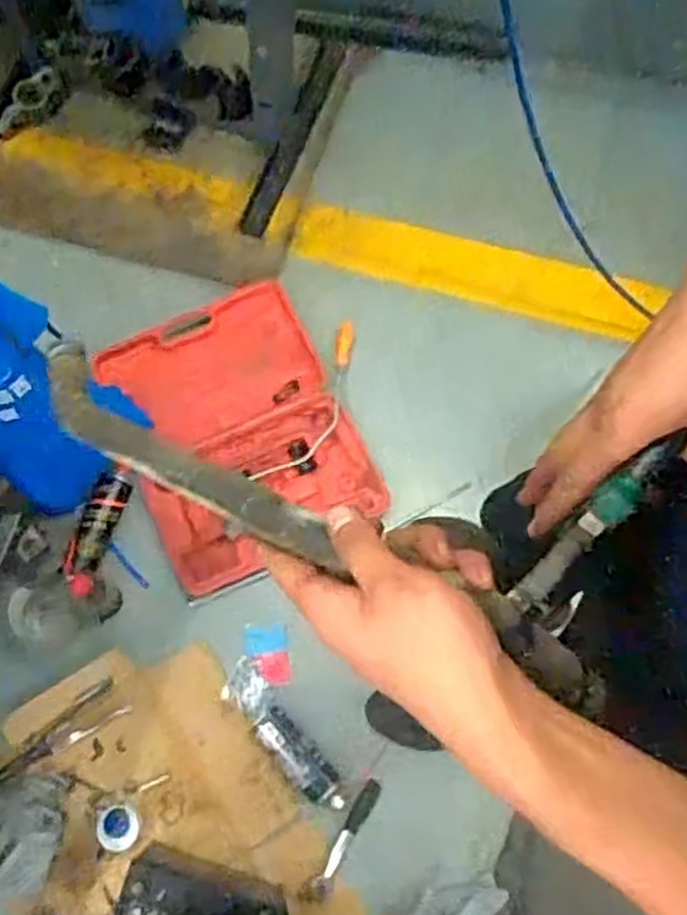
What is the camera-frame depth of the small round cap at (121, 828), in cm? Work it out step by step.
Opposite edges: (118, 802), (118, 853)
Actual size across the line of sight ≈ 8.4 cm
Apparent size = 853 - 802 = 51 px
Focal length ≈ 820 px
Depth = focal length * actual size / apparent size = 820 * 8.4 / 51 = 135.1 cm
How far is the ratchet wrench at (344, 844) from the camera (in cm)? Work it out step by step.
Opposite edges: (377, 779), (314, 892)
Actual size across the line of sight ≈ 20.8 cm
Apparent size = sqrt((377 - 314)^2 + (892 - 779)^2) = 129 px
Depth = focal length * actual size / apparent size = 820 * 20.8 / 129 = 132.2 cm
